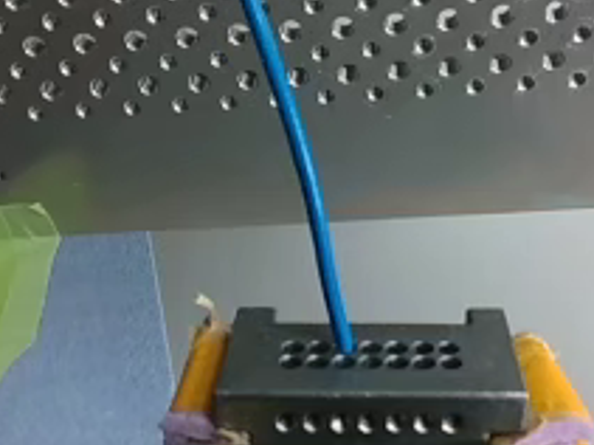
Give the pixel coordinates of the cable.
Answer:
(288,125)

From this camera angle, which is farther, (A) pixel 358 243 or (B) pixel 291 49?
(A) pixel 358 243

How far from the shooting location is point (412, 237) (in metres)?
0.42

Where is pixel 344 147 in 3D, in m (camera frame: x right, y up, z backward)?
(0.020, 0.031, -0.347)

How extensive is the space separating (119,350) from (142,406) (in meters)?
0.04

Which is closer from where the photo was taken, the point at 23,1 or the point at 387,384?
the point at 387,384

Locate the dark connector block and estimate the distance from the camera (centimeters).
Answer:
(370, 367), 11.1 centimeters

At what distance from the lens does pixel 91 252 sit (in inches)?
20.61

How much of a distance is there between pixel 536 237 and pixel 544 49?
0.13 meters

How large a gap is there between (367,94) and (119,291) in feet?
0.86

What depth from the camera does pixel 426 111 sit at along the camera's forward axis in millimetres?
332

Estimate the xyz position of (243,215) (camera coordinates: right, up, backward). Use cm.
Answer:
(-2.3, 0.3, -37.5)

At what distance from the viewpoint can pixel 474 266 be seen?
42.7cm

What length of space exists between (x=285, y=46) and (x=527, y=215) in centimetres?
15.8

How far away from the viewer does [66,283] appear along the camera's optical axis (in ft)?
1.75

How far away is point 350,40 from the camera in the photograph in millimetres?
315

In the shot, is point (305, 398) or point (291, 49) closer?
point (305, 398)

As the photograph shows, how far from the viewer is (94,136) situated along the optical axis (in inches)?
13.98

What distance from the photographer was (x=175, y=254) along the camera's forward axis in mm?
553
